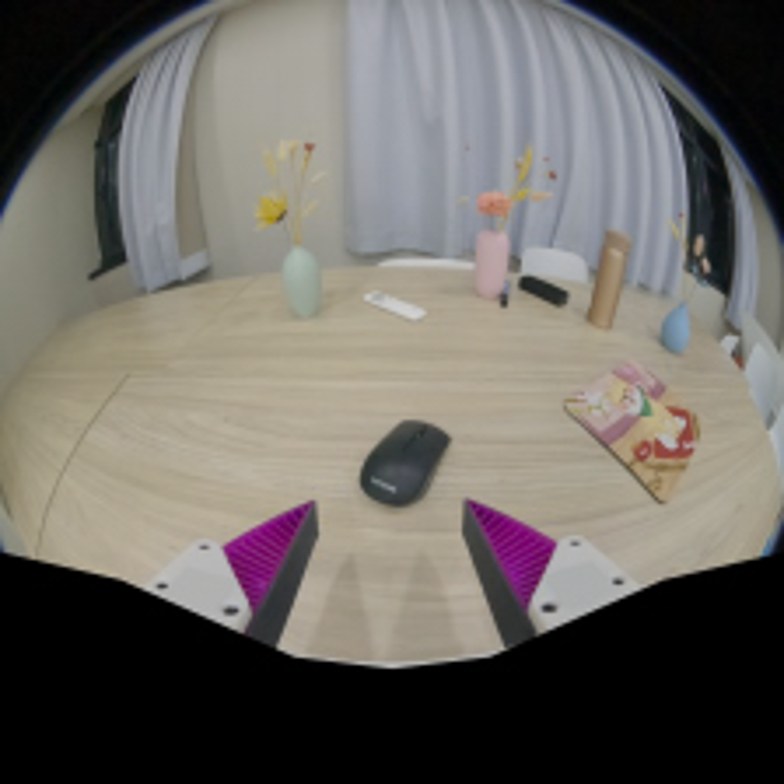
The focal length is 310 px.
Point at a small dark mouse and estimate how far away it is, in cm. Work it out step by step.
Location: (397, 470)
Edges: (376, 449), (433, 477)
Apparent size = √((433 − 376)² + (477 − 449)²) = 64 px
True size ≈ 5.6 cm
Distance from the camera = focal length × true size / apparent size = 310 × 5.6 / 64 = 27.1 cm
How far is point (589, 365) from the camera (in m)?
0.429
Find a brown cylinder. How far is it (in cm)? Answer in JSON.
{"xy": [607, 285], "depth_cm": 47.5}
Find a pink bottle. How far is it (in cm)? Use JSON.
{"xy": [491, 274], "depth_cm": 57.4}
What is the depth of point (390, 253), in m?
1.150
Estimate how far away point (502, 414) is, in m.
0.350
